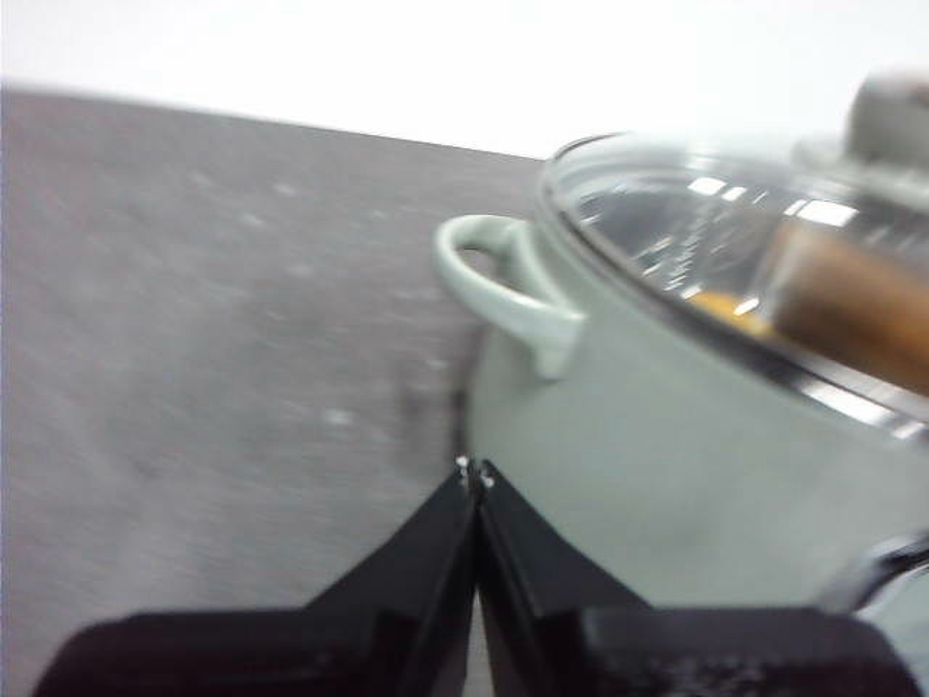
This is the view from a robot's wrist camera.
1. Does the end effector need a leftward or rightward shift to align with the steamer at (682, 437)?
Right
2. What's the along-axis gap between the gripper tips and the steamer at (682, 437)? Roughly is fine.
5 centimetres
